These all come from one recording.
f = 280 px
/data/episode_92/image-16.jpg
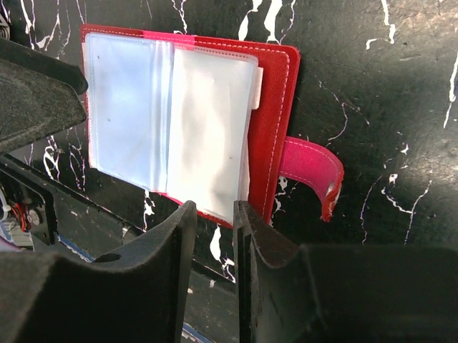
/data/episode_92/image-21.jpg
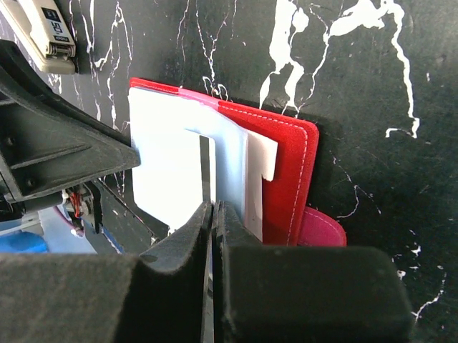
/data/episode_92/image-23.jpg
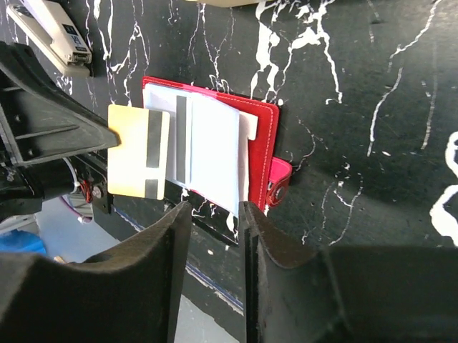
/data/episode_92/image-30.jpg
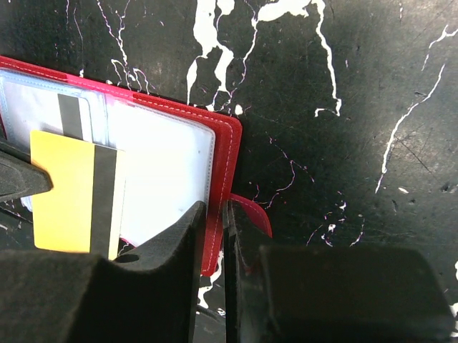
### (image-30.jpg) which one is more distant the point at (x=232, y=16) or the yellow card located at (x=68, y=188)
yellow card located at (x=68, y=188)

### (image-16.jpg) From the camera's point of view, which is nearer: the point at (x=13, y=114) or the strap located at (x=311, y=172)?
point at (x=13, y=114)

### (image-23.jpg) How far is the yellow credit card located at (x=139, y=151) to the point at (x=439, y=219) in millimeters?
231

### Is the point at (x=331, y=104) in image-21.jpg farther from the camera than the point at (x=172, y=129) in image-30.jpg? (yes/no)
no

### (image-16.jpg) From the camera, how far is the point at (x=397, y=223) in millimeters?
127

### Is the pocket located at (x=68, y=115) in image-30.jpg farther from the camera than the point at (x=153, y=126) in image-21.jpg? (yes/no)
no

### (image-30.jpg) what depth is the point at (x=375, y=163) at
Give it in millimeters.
118

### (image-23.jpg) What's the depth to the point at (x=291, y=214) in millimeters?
230

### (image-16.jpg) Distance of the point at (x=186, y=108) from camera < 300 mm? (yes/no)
yes

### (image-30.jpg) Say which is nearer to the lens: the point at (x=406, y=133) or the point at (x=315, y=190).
point at (x=406, y=133)

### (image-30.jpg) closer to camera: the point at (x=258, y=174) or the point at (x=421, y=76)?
point at (x=421, y=76)

